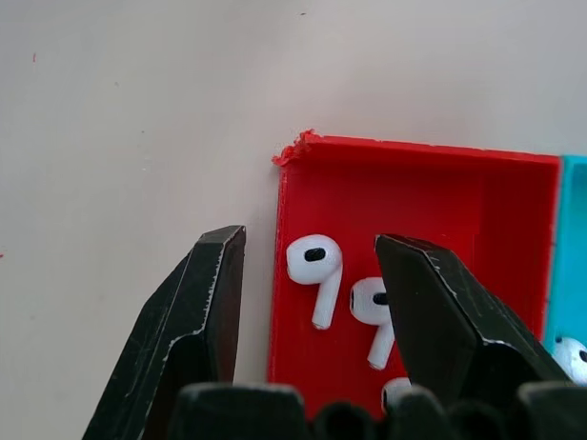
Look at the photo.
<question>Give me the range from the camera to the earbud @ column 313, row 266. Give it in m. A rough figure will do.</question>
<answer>0.11</answer>
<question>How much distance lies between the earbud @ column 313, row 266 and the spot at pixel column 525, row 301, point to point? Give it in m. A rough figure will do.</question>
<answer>0.06</answer>
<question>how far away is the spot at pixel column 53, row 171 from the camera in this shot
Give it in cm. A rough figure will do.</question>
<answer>11</answer>
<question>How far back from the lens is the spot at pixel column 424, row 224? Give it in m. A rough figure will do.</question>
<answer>0.12</answer>
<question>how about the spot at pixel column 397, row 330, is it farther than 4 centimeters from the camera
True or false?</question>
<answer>true</answer>
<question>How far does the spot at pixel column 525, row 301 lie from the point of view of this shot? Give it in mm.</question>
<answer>106</answer>
